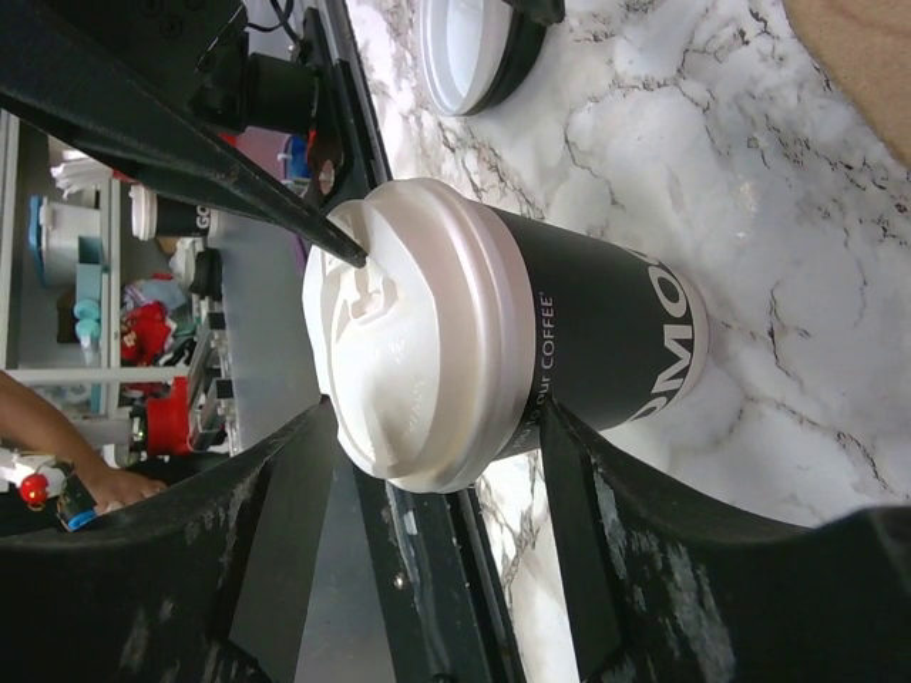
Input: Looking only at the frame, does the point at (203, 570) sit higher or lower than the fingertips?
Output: lower
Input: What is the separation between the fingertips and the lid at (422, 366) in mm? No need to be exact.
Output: 23
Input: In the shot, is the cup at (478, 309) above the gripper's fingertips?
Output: yes
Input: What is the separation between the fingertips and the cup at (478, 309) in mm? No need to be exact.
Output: 36
